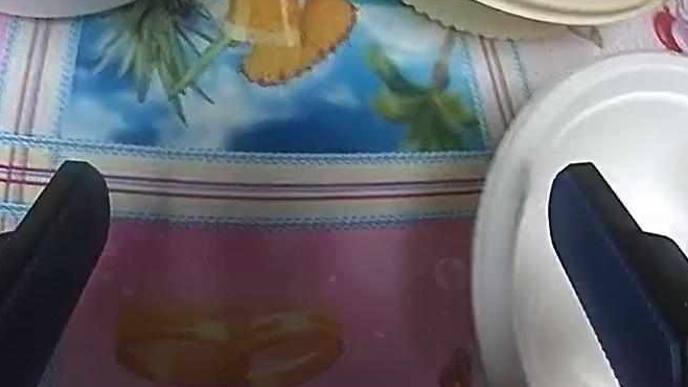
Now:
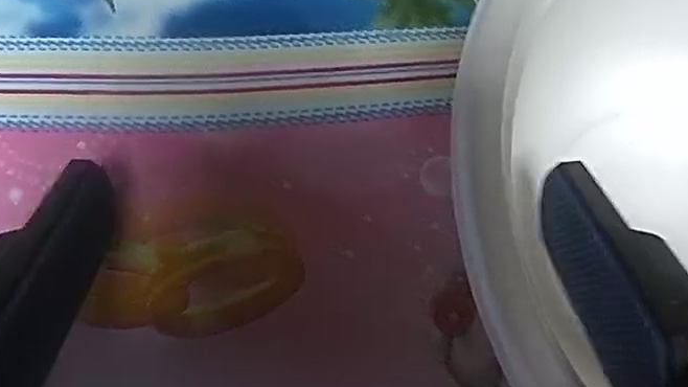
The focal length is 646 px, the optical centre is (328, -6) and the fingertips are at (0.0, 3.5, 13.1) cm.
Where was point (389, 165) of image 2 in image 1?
[411, 264]
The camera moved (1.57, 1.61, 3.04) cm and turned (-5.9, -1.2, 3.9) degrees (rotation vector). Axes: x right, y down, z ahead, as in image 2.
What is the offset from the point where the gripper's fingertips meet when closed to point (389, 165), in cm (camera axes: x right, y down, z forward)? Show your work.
In image 1: (411, 264)
Lens distortion: too large to triangulate
Depth ≈ 12.8 cm
Right of the camera = (x − centre x) × depth / focal length = (389 − 328) × 12.8 / 646 = 1.2 cm
Down from the camera = (y − centre y) × depth / focal length = (165 − (-6)) × 12.8 / 646 = 3.4 cm
Offset = (right, down, depth) − fingertips = (1.2, 3.4, 12.8) − (0.0, 3.5, 13.1) = (1.2, -0.1, -0.3) cm
Between the fingers? yes
